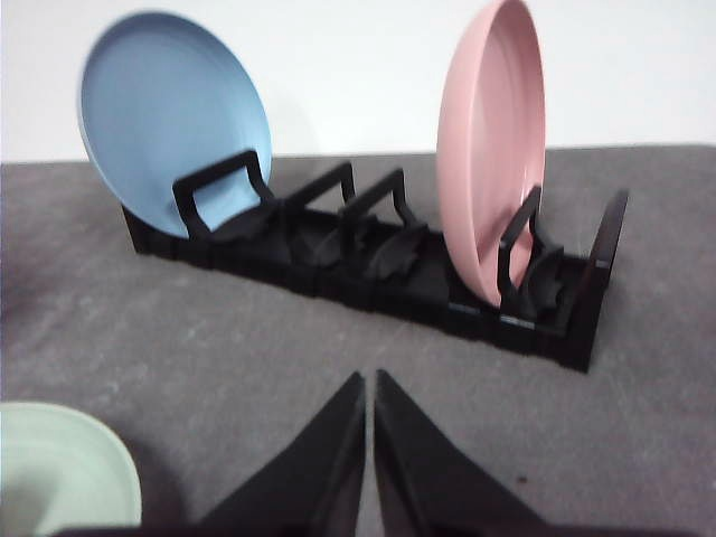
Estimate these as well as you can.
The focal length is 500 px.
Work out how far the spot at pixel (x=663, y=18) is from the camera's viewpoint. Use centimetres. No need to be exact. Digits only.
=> 62
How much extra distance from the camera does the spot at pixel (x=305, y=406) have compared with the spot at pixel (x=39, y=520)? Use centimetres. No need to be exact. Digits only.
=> 6
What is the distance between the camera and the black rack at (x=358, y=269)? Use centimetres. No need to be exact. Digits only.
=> 38
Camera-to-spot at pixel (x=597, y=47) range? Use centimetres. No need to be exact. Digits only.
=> 64
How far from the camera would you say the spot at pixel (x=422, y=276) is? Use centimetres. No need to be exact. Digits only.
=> 42
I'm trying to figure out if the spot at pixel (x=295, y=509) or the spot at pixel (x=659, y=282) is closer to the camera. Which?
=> spot at pixel (x=295, y=509)
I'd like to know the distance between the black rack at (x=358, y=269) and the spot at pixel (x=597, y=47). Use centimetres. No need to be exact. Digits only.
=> 49
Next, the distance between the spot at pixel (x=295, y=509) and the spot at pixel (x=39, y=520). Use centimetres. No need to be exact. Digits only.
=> 24
